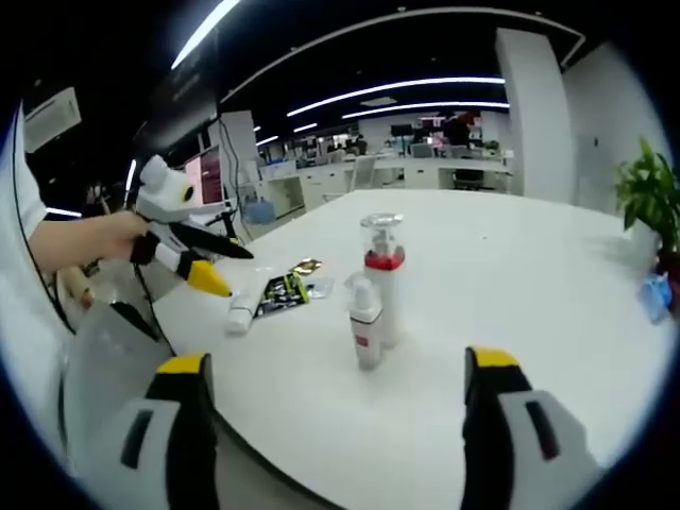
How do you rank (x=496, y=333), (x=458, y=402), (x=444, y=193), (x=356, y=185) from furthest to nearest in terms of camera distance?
1. (x=356, y=185)
2. (x=444, y=193)
3. (x=496, y=333)
4. (x=458, y=402)

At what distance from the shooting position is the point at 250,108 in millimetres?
4189

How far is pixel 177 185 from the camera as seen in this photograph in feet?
0.69

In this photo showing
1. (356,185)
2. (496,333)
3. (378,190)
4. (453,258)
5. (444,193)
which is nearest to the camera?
(496,333)

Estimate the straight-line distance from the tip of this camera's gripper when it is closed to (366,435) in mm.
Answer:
131

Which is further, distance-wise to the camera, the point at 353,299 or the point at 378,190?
the point at 378,190

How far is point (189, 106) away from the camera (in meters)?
0.48

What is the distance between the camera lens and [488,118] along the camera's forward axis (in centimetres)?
387.3

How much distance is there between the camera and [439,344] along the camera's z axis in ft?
0.83

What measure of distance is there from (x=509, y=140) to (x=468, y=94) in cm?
153.2

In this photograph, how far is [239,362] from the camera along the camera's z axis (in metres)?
0.28

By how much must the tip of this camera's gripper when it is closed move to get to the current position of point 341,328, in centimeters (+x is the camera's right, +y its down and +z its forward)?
(-0.6, 5.5, 19.0)

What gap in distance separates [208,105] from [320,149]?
504.7 cm

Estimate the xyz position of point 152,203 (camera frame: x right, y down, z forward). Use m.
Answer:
(-0.218, -0.060, 0.190)

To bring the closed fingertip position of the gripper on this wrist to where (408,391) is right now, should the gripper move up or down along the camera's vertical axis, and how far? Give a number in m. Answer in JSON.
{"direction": "down", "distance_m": 0.096}

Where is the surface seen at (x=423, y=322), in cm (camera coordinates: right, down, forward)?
(12.3, 9.9, 29.6)

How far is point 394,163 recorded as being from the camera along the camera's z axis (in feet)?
8.75

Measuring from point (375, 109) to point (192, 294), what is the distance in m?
6.00

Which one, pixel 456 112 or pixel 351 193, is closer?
pixel 351 193

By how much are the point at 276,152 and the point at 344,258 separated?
17.622ft

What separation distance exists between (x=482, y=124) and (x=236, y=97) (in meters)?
5.81

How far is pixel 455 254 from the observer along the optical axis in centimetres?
44.4

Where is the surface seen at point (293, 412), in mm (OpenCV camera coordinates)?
(-50, 178, 200)

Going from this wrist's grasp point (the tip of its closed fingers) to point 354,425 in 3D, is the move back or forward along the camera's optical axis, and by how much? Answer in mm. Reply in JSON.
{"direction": "forward", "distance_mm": 50}

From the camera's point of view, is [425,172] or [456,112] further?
[456,112]

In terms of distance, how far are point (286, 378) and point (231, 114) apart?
538.0 centimetres

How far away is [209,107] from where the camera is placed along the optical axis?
1.504 ft
